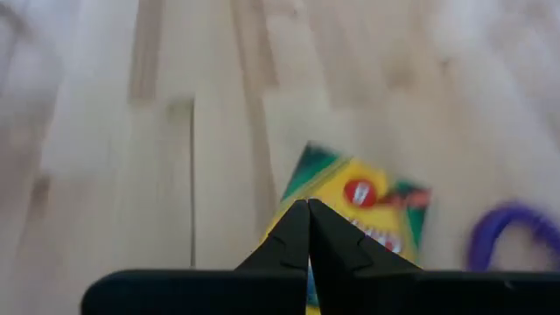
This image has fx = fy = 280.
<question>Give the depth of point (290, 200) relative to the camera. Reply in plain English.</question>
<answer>Roughly 15.2 centimeters.</answer>
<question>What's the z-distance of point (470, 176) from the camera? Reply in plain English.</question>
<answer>Depth: 16.1 centimeters.</answer>
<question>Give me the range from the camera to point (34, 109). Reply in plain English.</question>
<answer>Roughly 17.4 centimeters.</answer>
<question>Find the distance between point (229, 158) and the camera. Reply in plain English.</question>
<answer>That's 16.2 centimeters.</answer>
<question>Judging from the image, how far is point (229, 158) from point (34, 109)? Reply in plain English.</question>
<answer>They're about 12.8 centimeters apart.</answer>
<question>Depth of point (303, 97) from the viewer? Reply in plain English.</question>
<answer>The depth is 18.3 centimeters.</answer>
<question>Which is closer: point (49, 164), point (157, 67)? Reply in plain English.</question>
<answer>The closer one is point (49, 164).</answer>
